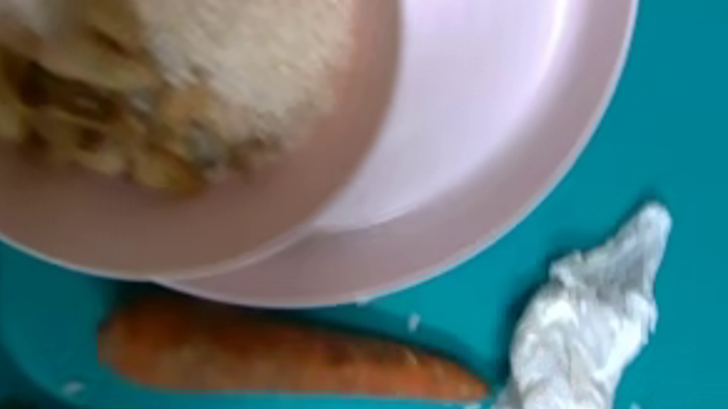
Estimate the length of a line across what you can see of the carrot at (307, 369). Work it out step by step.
Real size ≈ 11.9 cm
Endpoints: (100, 329), (472, 401)
Size in the image = √((472 − 100)² + (401 − 329)²) = 379 px
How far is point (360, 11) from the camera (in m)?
0.21
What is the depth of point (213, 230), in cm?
21.0
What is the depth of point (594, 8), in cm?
23.5
